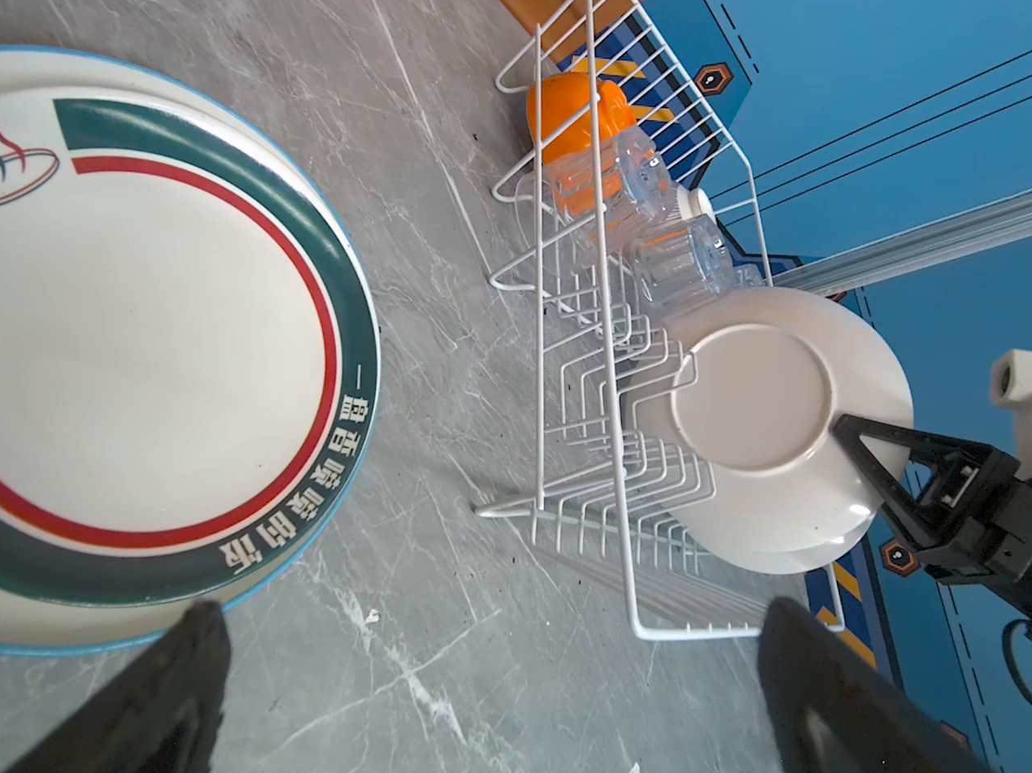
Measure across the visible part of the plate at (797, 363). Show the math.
Actual size ≈ 20.0 cm
Edges: (717, 555), (819, 296)
Size in pixels = √((819 − 717)² + (555 − 296)²) = 278 px
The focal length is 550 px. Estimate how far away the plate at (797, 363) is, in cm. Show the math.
Distance from the camera = focal length × actual size ÷ size in pixels = 550 × 20.0 ÷ 278 = 39.6 cm
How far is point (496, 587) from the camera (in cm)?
32.7
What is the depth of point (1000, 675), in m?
0.641
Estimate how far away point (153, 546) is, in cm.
19.1
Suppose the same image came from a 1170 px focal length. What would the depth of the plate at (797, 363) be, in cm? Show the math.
Distance from the camera = focal length × actual size ÷ size in pixels = 1170 × 20.0 ÷ 278 = 84.2 cm
